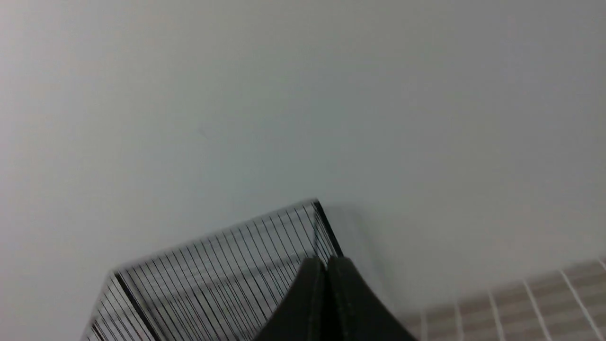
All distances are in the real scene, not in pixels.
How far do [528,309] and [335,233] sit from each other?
0.892 feet

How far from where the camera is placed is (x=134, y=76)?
59.4cm

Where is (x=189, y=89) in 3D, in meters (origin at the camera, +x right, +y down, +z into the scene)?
(-0.168, -0.122, 0.590)

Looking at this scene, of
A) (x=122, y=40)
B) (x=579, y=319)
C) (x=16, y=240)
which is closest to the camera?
(x=579, y=319)

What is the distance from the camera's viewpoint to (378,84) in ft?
1.81

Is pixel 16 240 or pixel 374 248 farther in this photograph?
pixel 16 240

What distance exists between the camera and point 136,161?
0.64 metres

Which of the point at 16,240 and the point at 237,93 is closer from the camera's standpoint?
the point at 237,93

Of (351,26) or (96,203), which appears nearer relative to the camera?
(351,26)

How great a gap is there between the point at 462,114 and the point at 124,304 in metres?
0.62

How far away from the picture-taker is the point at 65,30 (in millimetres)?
585

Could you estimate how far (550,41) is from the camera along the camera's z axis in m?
0.51

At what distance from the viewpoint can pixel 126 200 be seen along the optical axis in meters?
0.67

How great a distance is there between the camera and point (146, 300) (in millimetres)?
727

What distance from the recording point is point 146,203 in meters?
0.66

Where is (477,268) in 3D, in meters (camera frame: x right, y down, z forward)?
(0.240, 0.131, 0.626)

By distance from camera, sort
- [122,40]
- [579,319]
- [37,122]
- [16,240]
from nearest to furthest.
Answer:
[579,319], [122,40], [37,122], [16,240]

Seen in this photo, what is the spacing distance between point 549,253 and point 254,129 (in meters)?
0.45

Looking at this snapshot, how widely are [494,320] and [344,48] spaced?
15.91 inches

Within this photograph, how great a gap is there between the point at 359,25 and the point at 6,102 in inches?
20.84

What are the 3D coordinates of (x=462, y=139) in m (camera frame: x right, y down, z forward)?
(0.196, -0.051, 0.560)

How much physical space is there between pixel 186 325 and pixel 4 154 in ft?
1.30

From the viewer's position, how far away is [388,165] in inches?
23.11
